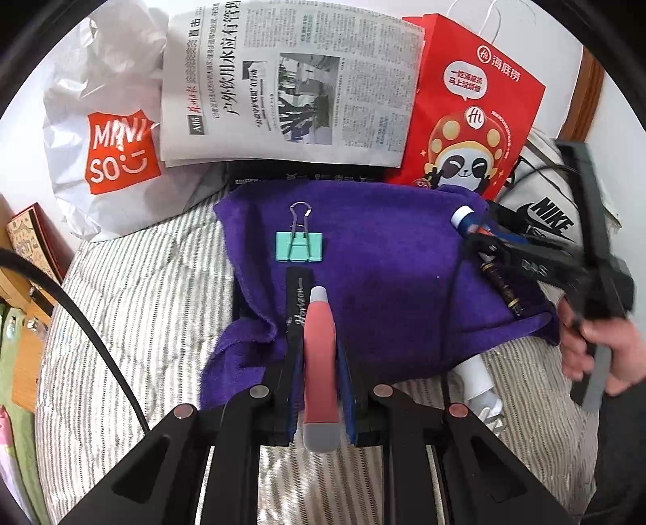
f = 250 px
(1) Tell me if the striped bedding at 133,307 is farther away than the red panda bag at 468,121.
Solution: No.
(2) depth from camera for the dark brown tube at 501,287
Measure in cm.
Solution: 23.5 cm.
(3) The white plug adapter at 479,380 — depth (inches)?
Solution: 6.0 in.
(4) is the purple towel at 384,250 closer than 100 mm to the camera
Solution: No.
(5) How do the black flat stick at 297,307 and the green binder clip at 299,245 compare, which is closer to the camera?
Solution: The black flat stick.
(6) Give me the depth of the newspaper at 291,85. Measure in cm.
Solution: 18.9 cm.
